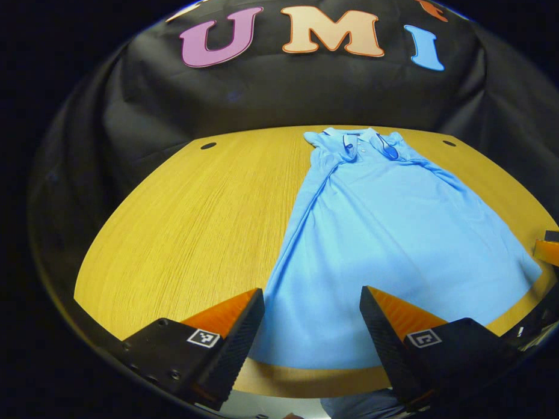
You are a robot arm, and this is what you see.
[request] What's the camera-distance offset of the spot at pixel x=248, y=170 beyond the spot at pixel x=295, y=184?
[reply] The depth gap between the spot at pixel x=295, y=184 and the farther spot at pixel x=248, y=170 is 6.3 centimetres.
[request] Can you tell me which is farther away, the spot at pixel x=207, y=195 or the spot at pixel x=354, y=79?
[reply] Comparing the spot at pixel x=354, y=79 and the spot at pixel x=207, y=195, the more distant object is the spot at pixel x=354, y=79.
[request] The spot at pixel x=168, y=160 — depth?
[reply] The distance between the camera and the spot at pixel x=168, y=160 comes out to 53.4 centimetres.
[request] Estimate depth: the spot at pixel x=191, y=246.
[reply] The distance from the camera to the spot at pixel x=191, y=246 is 23.3 centimetres.
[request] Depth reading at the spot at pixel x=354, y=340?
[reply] The spot at pixel x=354, y=340 is at a depth of 11.6 centimetres.
